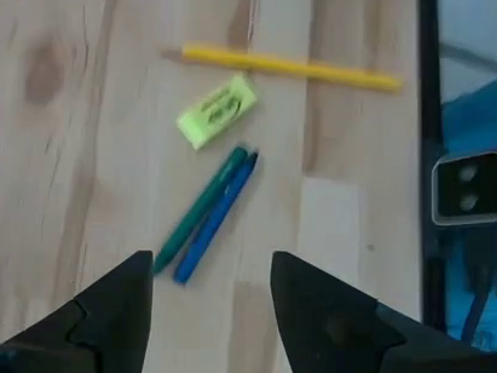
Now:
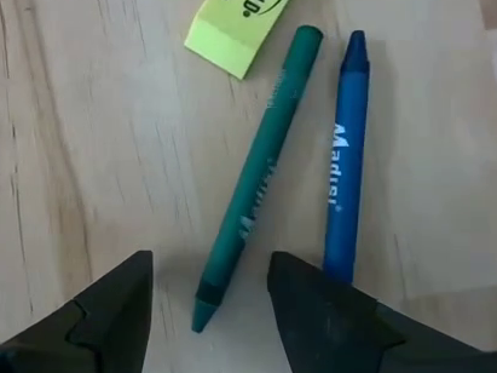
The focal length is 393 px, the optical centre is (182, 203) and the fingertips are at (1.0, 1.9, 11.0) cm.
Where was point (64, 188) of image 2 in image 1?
[87, 166]
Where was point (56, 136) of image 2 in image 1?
[92, 137]
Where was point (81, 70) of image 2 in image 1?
[119, 109]
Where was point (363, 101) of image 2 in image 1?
[244, 179]
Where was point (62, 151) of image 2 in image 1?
[93, 146]
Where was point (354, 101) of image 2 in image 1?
[241, 178]
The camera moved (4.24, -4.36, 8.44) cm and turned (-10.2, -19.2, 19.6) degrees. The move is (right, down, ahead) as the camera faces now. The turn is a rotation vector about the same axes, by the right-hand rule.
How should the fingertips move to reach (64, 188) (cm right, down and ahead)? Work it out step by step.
Same point in image 1: (87, 166)
Lens distortion: small
Without the rotation = (87, 166) rotated by (10.2, 19.2, -19.6) degrees = (199, 108)
Disparity in x = 199 - 64 = 135 px
Pixels from centre = 199 - 182 = 17 px
Depth = (focal length · move right - pixels from centre · move ahead) / disparity = (393 · 4.24 - 17 · 8.44) / 135 = (1666.32 - 143.48) / 135 = 1522.84 / 135 = 11.3 cm
Right of the camera = (x - centre x) · depth / focal length = (64 - 182) · 11.3 / 393 = -3.4 cm
Down from the camera = (y - centre y) · depth / focal length = (188 - 203) · 11.3 / 393 = -0.4 cm
From the fingertips = (right, down, depth) - fingertips = (-3.4, -0.4, 11.3) - (1.0, 1.9, 11.0) = (-4.4, -2.3, 0.3) cm
If I closed now, would that point be between the fingertips? no
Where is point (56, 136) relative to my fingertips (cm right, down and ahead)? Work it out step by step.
Same point in image 1: (92, 137)
Lens distortion: small
Without the rotation = (92, 137) rotated by (10.2, 19.2, -19.6) degrees = (193, 78)
Disparity in x = 193 - 56 = 137 px
Pixels from centre = 193 - 182 = 11 px
Depth = (focal length · move right - pixels from centre · move ahead) / disparity = (393 · 4.24 - 11 · 8.44) / 137 = (1666.32 - 92.84) / 137 = 1573.48 / 137 = 11.5 cm
Right of the camera = (x - centre x) · depth / focal length = (56 - 182) · 11.5 / 393 = -3.7 cm
Down from the camera = (y - centre y) · depth / focal length = (136 - 203) · 11.5 / 393 = -2.0 cm
From the fingertips = (right, down, depth) - fingertips = (-3.7, -2.0, 11.5) - (1.0, 1.9, 11.0) = (-4.7, -3.9, 0.5) cm
If I closed now, would that point be between the fingertips? no
